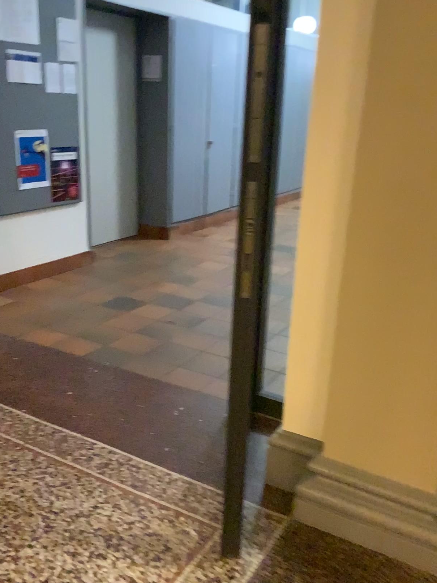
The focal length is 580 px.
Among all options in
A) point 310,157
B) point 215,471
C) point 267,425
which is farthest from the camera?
point 267,425

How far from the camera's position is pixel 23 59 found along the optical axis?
4.09 meters

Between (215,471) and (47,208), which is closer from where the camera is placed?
(215,471)

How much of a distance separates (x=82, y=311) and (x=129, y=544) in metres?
2.21

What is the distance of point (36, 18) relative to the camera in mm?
4114

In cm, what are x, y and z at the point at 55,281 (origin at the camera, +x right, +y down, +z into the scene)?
(-126, -7, 450)

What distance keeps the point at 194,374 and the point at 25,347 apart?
101 cm

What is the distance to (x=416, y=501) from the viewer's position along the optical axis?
1882 mm

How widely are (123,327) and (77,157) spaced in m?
1.82

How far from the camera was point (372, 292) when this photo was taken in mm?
1804

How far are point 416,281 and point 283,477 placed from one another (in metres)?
0.88

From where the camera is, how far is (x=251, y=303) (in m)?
2.54

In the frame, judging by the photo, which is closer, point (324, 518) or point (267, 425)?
point (324, 518)

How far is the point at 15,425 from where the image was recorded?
2.56 meters

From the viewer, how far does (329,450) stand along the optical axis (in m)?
2.03

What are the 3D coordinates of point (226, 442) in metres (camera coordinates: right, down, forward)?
(0.03, 0.62, 2.39)

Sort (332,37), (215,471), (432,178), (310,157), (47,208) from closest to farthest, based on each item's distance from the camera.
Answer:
(432,178), (332,37), (310,157), (215,471), (47,208)

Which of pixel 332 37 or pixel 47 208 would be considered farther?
pixel 47 208

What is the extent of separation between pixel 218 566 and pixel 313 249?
1064 mm

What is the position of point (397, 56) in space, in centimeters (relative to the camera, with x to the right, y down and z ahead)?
(50, -66, 159)

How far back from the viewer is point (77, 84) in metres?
4.55

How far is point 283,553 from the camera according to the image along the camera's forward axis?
189 cm

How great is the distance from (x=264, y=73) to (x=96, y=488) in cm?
157
